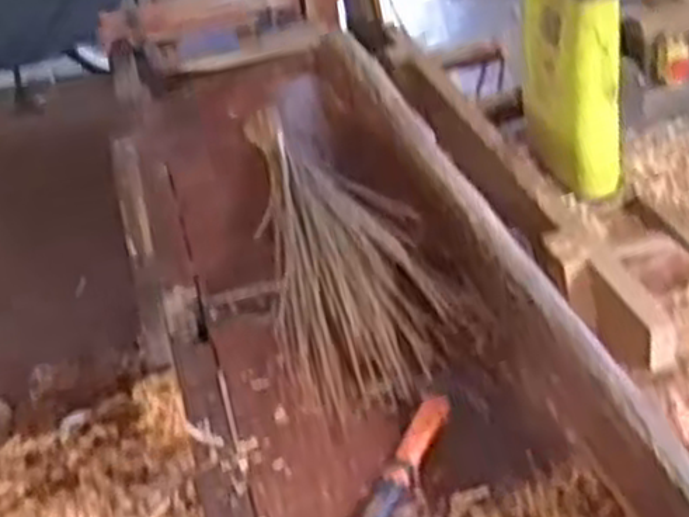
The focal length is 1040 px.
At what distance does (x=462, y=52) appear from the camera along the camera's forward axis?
243.2 cm

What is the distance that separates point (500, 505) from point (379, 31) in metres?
1.56

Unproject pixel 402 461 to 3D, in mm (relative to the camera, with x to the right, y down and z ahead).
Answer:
(62, 216, 1130)

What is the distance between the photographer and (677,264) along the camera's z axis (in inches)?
58.85

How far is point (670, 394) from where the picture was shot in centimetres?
209.4

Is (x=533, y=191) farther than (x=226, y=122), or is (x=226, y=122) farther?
(x=226, y=122)

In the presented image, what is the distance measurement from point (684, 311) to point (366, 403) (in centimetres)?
51.9

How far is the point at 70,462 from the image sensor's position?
2.16 m

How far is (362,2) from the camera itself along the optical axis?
2.48 meters

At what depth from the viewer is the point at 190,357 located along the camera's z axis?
136.6cm

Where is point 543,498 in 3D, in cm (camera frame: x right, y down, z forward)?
(20.6, 24.6, 109.3)

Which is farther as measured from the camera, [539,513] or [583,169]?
[583,169]

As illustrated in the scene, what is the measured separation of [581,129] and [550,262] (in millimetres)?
248

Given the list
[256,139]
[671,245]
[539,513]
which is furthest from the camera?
[256,139]

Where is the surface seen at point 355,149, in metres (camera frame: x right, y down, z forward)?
(0.023, -0.214, 2.030)

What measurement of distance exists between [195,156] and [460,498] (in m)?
1.01

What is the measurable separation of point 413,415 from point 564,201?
58.3 centimetres

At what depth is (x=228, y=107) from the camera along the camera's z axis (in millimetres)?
2156

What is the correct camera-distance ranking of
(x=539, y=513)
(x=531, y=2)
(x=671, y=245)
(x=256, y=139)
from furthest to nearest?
1. (x=256, y=139)
2. (x=531, y=2)
3. (x=671, y=245)
4. (x=539, y=513)

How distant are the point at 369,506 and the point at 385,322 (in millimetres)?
280

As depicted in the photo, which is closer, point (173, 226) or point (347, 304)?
point (347, 304)

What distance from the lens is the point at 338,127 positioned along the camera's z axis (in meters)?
2.05

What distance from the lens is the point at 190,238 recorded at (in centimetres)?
165.6
